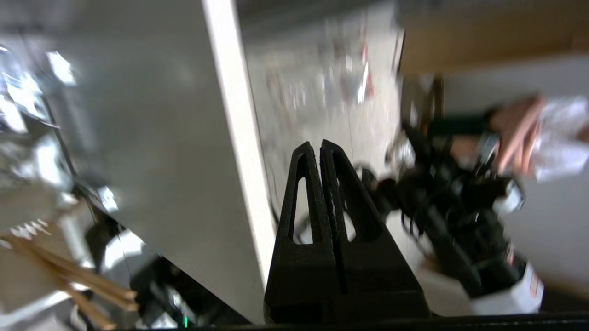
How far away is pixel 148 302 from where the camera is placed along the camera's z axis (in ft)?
2.319

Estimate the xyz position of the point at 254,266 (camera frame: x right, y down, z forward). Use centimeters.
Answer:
(-2.6, 6.5, 20.2)

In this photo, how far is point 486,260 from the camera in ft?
1.548

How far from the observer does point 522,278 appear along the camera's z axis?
466 mm

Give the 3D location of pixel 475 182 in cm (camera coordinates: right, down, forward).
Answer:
(29.2, 2.0, 47.4)

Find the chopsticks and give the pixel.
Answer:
(68,275)

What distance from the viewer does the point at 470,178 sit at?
0.479 metres

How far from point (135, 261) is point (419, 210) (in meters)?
0.620

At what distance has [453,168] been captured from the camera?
49.4 centimetres

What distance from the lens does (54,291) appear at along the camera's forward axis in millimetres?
289

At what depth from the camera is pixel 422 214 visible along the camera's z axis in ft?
1.716

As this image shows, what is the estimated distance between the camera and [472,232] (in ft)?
1.560
